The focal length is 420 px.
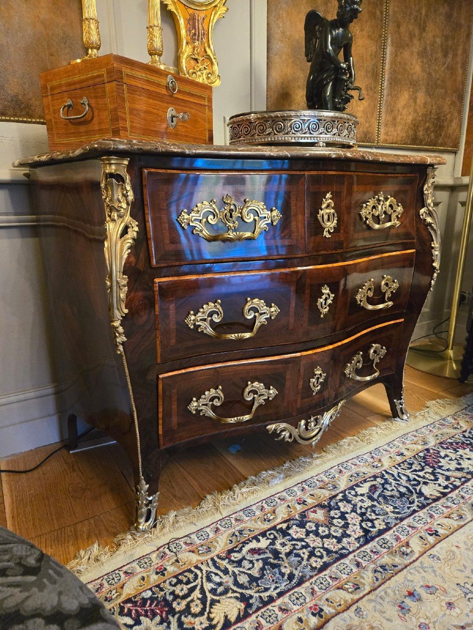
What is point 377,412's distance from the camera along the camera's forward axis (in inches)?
66.1

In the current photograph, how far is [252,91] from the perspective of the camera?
154cm

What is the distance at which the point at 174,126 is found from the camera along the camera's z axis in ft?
3.46

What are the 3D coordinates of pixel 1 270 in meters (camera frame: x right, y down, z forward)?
(-0.71, -0.13, 1.28)

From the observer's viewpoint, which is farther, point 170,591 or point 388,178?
point 388,178

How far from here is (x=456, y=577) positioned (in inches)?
36.8

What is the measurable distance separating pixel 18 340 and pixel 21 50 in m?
0.84

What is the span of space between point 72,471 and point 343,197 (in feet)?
3.75

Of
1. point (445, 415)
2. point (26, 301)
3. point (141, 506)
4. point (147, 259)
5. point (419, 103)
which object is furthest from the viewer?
point (419, 103)

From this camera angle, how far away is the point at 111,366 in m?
1.00

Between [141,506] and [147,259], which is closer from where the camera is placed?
[147,259]

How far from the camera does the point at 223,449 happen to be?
4.68 ft

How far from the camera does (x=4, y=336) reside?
1.33 m

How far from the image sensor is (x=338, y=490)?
3.98 feet

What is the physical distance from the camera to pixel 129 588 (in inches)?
35.6

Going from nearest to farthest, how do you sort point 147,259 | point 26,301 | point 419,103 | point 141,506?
point 147,259 → point 141,506 → point 26,301 → point 419,103

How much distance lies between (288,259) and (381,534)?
0.73 m

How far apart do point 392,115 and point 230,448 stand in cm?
167

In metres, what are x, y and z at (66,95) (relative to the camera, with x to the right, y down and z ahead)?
(-0.40, -0.51, 0.98)

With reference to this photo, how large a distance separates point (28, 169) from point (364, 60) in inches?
57.5

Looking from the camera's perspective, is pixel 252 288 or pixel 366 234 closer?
pixel 252 288

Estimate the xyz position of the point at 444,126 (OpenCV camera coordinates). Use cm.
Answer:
(108, -98, 219)

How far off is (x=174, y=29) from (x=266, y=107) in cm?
42
